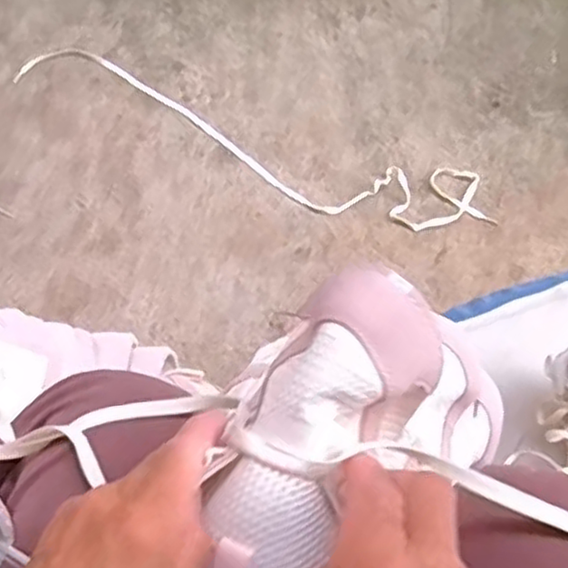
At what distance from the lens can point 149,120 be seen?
1013 mm

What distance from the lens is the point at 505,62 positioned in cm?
107.5

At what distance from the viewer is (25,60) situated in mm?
1074

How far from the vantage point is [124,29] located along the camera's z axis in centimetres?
109.7

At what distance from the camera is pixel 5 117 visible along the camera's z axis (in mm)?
1013

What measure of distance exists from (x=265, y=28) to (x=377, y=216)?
1.217 feet

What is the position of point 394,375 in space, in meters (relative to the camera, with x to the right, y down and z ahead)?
(0.047, 0.039, 0.311)

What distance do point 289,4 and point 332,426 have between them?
37.58 inches

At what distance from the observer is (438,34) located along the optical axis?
43.39 inches

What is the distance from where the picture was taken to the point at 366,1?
1133 millimetres

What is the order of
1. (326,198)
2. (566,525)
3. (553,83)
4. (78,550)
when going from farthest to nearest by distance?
(553,83)
(326,198)
(566,525)
(78,550)

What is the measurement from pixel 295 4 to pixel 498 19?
315 mm

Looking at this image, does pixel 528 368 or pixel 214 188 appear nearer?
pixel 528 368

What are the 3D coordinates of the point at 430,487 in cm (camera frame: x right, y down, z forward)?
(5.6, 7.8, 28.1)

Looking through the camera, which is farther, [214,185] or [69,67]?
[69,67]

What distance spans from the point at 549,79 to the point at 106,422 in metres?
0.920

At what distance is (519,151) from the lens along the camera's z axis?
1005 mm

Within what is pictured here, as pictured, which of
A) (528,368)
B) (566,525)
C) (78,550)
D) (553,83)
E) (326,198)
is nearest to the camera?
(78,550)

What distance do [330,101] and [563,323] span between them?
43.8 centimetres

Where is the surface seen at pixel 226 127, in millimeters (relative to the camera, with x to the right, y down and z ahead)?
(-81, -223, 1015)

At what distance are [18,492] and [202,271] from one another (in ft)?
1.785

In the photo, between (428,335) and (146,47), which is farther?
(146,47)

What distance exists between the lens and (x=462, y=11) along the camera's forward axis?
3.695 feet
